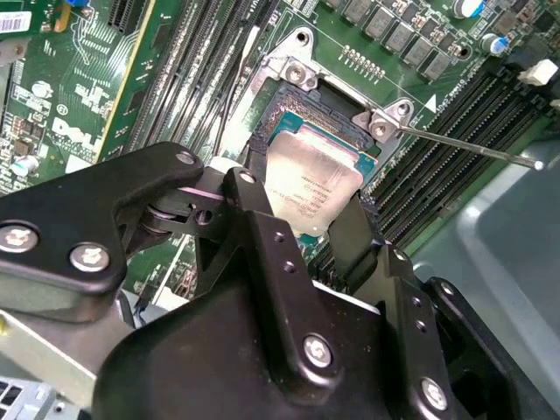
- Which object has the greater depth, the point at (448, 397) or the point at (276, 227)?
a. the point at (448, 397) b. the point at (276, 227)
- b
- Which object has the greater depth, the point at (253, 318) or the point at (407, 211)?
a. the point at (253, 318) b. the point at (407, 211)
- b
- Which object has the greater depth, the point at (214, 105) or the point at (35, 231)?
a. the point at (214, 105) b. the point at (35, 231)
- a
